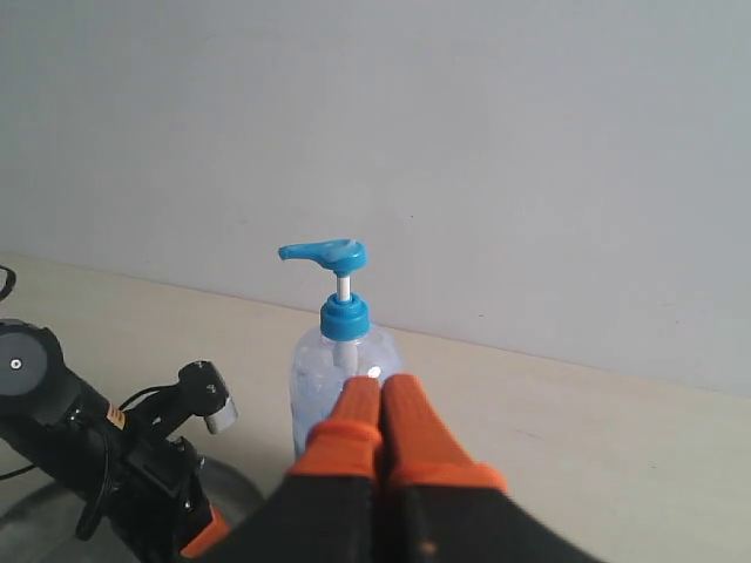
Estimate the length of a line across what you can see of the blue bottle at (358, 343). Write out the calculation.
Actual size ≈ 7.7 cm
Edge pixels: (294, 349), (395, 341)
Apparent size = √((395 - 294)² + (349 - 341)²) = 101 px
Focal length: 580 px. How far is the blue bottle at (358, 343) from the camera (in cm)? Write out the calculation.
Distance = focal length · actual size / apparent size = 580 · 7.7 / 101 = 44.2 cm
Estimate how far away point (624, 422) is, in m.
0.623
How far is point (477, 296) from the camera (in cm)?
71.8
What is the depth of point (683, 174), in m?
0.570
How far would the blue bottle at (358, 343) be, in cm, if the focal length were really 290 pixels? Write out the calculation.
Distance = focal length · actual size / apparent size = 290 · 7.7 / 101 = 22.1 cm
